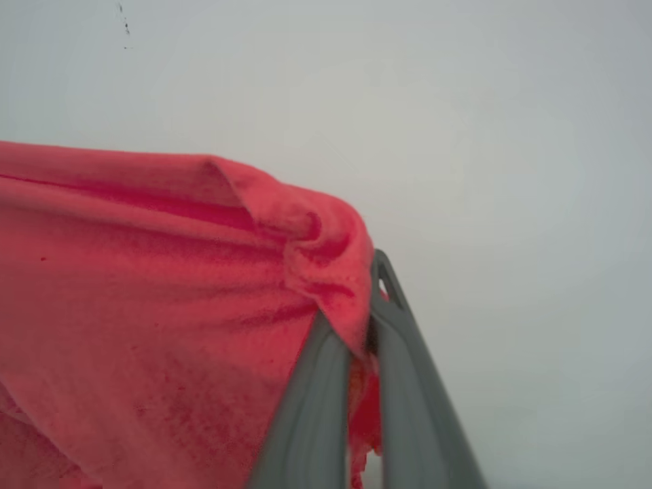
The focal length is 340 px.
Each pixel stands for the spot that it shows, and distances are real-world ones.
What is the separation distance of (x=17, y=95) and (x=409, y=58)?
50.5 cm

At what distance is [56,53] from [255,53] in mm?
268

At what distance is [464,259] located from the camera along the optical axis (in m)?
0.342

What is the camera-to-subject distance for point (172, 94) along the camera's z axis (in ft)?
1.326

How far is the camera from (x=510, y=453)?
1.424 feet

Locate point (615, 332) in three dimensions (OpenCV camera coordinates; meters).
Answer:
(0.321, 0.099, 0.330)

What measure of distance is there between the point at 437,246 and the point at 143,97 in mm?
388

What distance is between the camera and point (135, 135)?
17.01 inches

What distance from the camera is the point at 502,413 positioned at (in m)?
0.409

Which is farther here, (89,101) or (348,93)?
(89,101)

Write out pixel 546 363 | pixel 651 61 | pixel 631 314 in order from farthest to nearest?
1. pixel 546 363
2. pixel 631 314
3. pixel 651 61

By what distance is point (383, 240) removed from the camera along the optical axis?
1.171 ft

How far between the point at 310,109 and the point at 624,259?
36.2 centimetres

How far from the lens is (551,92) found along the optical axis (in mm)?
305

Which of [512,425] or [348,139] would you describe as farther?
[512,425]

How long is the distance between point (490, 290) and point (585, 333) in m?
0.121

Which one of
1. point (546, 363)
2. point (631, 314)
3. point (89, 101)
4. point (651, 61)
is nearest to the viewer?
point (651, 61)

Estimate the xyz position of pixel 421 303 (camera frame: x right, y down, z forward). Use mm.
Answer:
(110, 68, 374)

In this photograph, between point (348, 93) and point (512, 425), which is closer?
point (348, 93)

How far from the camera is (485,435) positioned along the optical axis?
17.00 inches

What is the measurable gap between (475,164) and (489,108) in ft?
0.195

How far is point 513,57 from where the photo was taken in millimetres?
307

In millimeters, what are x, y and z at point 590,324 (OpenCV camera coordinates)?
(293, 90, 334)
